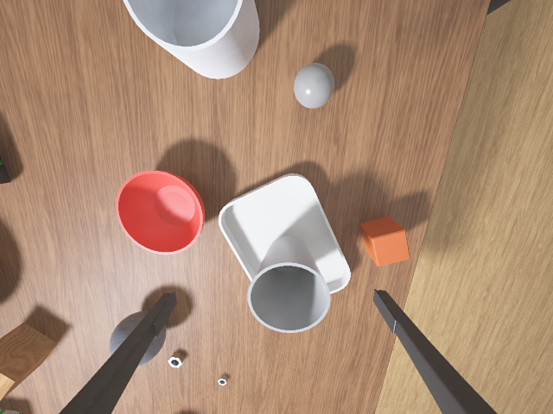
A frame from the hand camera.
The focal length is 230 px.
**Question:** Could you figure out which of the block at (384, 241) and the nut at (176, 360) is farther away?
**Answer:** The farther one is the nut.

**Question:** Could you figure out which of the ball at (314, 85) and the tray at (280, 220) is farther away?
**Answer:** The farther one is the tray.

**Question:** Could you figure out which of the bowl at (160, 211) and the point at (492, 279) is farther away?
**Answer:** The farther one is the point at (492, 279).

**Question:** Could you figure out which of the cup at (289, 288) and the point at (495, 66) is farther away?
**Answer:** The farther one is the point at (495, 66).

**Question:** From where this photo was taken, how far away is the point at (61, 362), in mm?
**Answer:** Roughly 380 mm from the viewpoint.

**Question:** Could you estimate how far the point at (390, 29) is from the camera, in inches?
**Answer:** The depth is 9 in.

